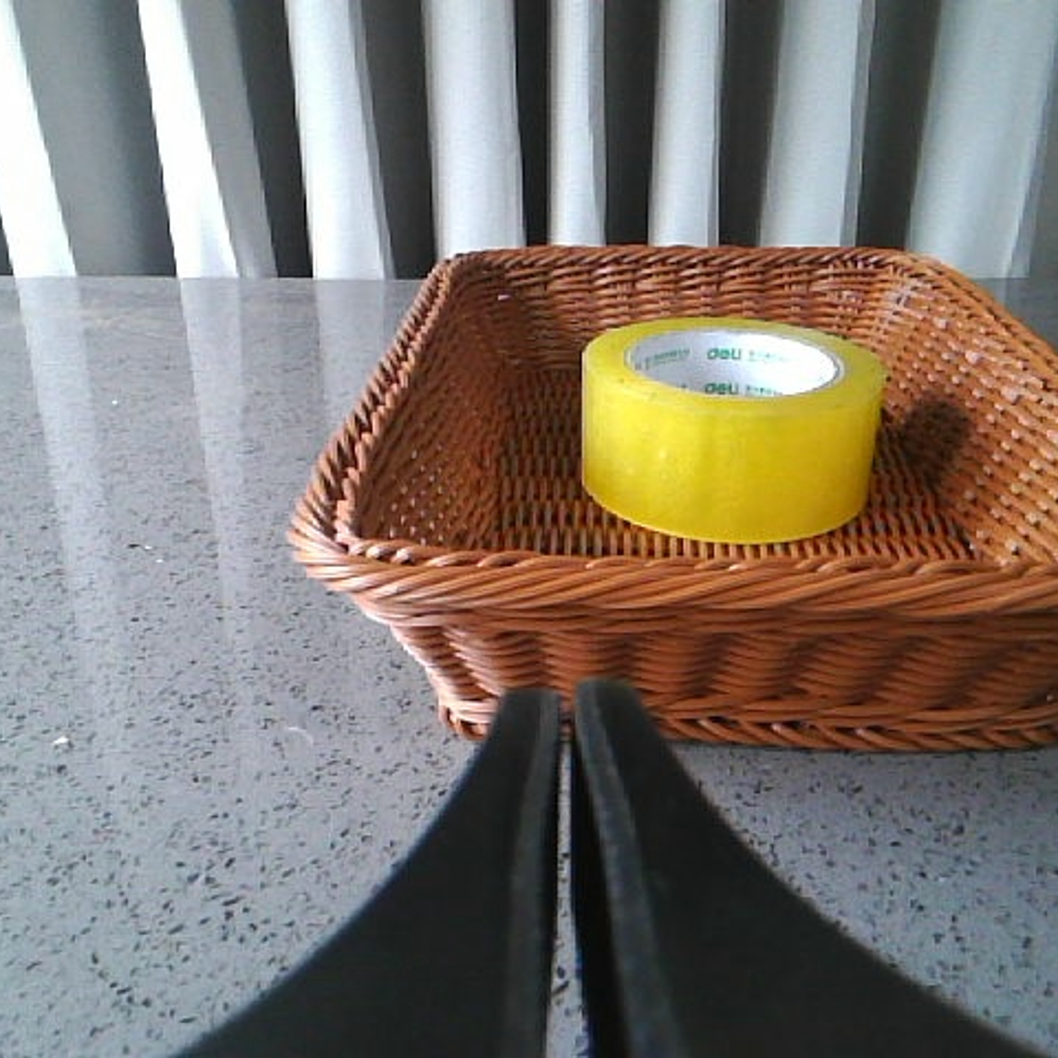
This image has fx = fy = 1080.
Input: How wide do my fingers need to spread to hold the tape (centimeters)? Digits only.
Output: 10.7
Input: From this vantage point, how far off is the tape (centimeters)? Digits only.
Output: 36.2
